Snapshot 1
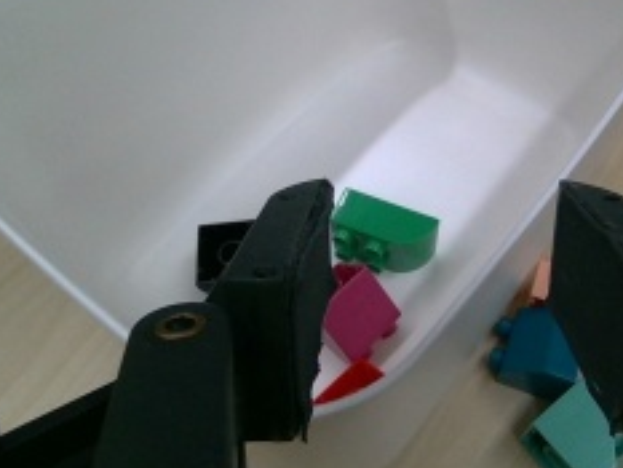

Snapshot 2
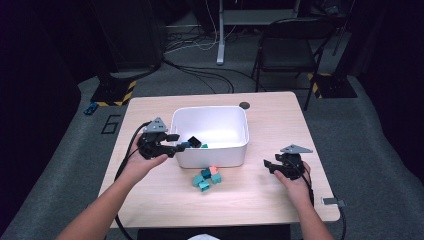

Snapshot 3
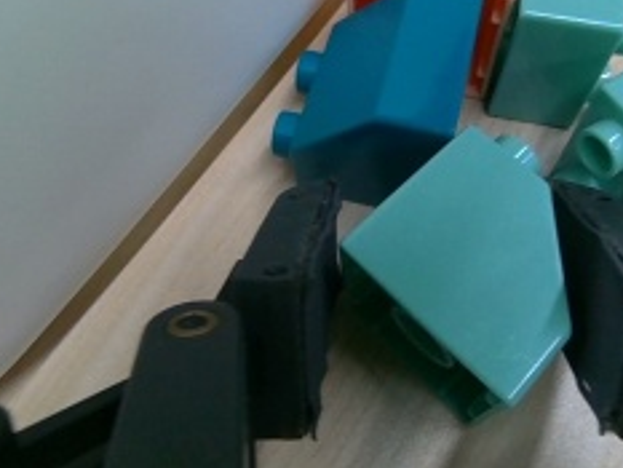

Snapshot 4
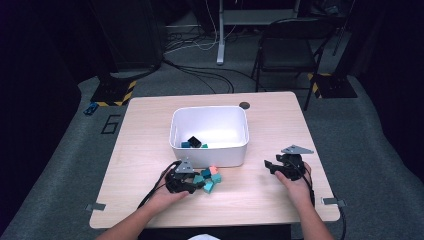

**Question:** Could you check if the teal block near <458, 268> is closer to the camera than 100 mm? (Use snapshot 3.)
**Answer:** yes

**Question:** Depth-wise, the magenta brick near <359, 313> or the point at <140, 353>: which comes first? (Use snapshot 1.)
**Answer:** Of the magenta brick near <359, 313> and the point at <140, 353>, nearest the camera position is the point at <140, 353>.

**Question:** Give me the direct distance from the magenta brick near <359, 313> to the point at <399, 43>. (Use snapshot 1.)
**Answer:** Straight-line distance, the magenta brick near <359, 313> to the point at <399, 43>: 188 mm.

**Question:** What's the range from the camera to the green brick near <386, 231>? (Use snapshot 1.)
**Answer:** Measured from the camera, the green brick near <386, 231> is 263 mm away.

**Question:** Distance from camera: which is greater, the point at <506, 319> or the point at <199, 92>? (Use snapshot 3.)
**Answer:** Looking at the point at <506, 319> and the point at <199, 92>, the one further back is the point at <199, 92>.

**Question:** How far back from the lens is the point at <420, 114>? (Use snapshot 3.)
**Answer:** By my estimate, the point at <420, 114> is 89 mm from the camera.

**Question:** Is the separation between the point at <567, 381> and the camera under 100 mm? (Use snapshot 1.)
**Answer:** no

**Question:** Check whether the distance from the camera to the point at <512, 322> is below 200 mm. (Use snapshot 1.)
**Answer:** no

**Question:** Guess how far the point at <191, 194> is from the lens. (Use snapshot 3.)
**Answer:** The point at <191, 194> appears at a camera distance of 122 mm.

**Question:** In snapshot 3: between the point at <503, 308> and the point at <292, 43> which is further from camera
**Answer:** Of the point at <503, 308> and the point at <292, 43>, the one with the larger depth is the point at <292, 43>.

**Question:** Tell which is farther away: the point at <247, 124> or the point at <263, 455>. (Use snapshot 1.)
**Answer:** For the point at <247, 124> versus the point at <263, 455>, the deeper object is the point at <247, 124>.

